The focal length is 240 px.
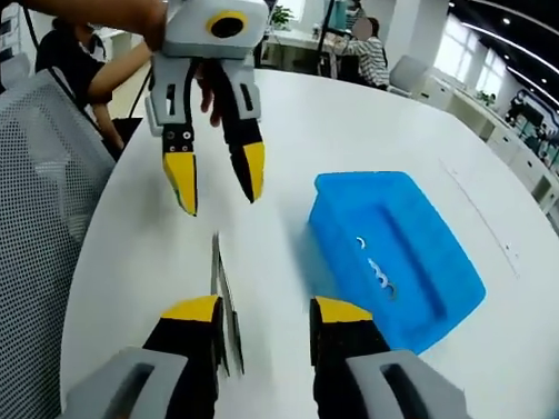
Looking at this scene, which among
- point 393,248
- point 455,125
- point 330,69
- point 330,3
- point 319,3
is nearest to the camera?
point 393,248

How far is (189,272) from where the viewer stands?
17.8 centimetres

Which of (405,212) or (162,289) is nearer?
(162,289)

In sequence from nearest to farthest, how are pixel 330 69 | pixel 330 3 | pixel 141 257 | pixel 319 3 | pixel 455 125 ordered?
pixel 141 257 < pixel 455 125 < pixel 330 3 < pixel 330 69 < pixel 319 3

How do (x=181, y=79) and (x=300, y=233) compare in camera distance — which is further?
(x=300, y=233)

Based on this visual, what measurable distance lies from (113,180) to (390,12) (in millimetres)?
4976

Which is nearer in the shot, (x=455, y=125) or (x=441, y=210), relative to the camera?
(x=441, y=210)

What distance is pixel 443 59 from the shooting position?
3274 mm

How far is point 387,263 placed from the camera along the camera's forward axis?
0.215 metres

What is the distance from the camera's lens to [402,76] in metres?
1.745

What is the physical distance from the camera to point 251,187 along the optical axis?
19.3cm

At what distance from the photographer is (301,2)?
2.821 meters

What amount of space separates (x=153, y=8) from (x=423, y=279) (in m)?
0.376

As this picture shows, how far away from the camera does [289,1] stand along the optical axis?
2.803m

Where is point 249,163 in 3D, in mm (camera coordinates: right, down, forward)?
(-24, -37, 188)

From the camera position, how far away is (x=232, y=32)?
131 millimetres

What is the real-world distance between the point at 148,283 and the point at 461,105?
11.360 ft

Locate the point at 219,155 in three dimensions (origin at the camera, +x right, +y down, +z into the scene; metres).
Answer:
(-0.077, -0.070, 0.291)

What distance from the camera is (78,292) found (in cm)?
13.5

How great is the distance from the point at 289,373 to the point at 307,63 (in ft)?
9.211

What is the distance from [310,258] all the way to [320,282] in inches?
1.02

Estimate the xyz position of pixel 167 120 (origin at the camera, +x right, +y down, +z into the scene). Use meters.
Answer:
(-0.082, -0.064, 0.148)

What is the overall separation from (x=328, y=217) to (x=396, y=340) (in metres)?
0.121
